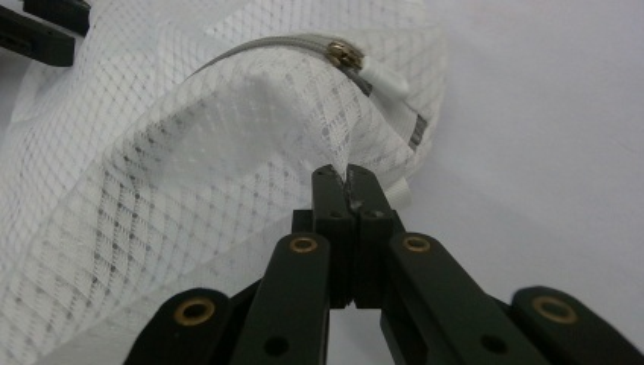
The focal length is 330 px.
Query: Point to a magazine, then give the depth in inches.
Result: I'd need a view that shows the magazine, and this one doesn't.
Query: Where in the image do you see the brass zipper slider, and how far from the camera (in inches)?
Result: (345, 53), 5.1 inches
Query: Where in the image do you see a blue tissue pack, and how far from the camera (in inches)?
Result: There isn't a blue tissue pack in this view.
Query: Report the depth value at the surface at (418, 75). Answer in a sentence.
Result: The z-distance from the camera to the surface at (418, 75) is 5.8 inches.
